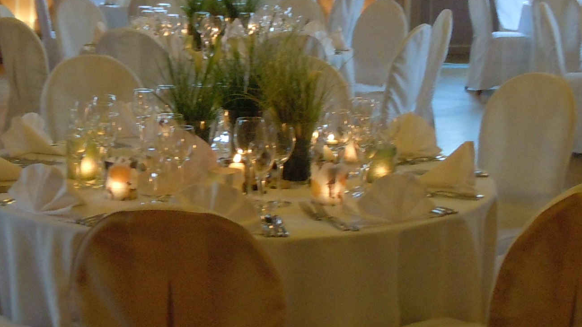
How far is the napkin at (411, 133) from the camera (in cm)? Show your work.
Edge pixels: (387, 135), (435, 135)
Physical size ≈ 15.6 cm
Size in pixels = 435 - 387 = 48 px
Focal length ≈ 1270 px
Depth = focal length * physical size / size in pixels = 1270 * 15.6 / 48 = 412.8 cm
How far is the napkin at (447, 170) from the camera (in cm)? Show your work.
Edge pixels: (419, 177), (474, 177)
Physical size ≈ 15.8 cm
Size in pixels = 474 - 419 = 55 px
Depth = focal length * physical size / size in pixels = 1270 * 15.8 / 55 = 364.8 cm
